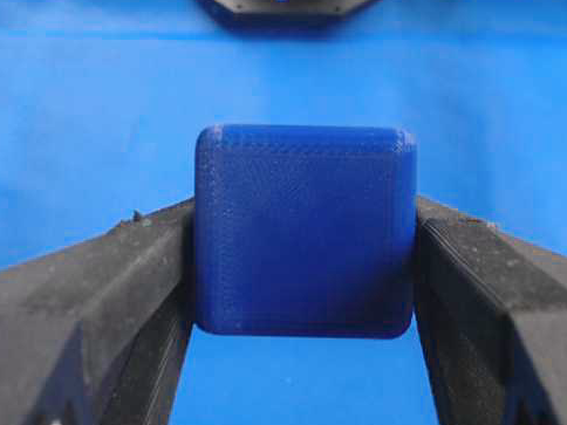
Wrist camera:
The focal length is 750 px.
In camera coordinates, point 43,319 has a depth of 94 millimeters.
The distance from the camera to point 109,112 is 516 millimeters.
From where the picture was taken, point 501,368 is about 104 millimeters away.
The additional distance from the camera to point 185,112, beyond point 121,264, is 401 millimeters.
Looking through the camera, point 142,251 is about 124 millimeters away.
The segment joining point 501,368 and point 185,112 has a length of 434 millimeters.
